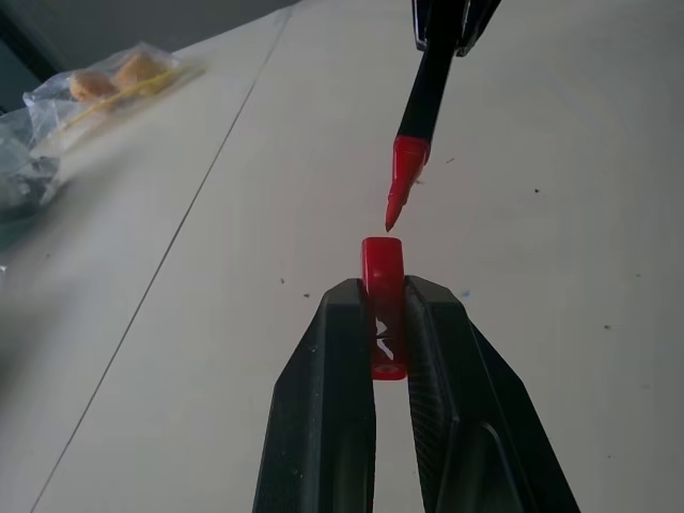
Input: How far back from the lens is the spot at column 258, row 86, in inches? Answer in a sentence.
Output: The spot at column 258, row 86 has a depth from the camera of 16.0in.
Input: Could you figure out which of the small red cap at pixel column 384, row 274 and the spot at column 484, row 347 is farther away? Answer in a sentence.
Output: As for the small red cap at pixel column 384, row 274 and the spot at column 484, row 347, the farther away is the small red cap at pixel column 384, row 274.
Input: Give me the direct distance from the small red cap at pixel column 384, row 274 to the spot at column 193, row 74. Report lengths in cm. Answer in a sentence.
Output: The segment joining the small red cap at pixel column 384, row 274 and the spot at column 193, row 74 has a length of 50.6cm.
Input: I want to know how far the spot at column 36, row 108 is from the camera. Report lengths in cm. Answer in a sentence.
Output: The spot at column 36, row 108 is at a depth of 46.5cm.
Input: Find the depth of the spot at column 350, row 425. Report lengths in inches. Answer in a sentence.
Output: The distance between the lens and the spot at column 350, row 425 is 2.3in.
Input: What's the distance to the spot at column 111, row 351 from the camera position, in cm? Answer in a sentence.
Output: Along the camera's viewing axis, the spot at column 111, row 351 is 22.6cm out.
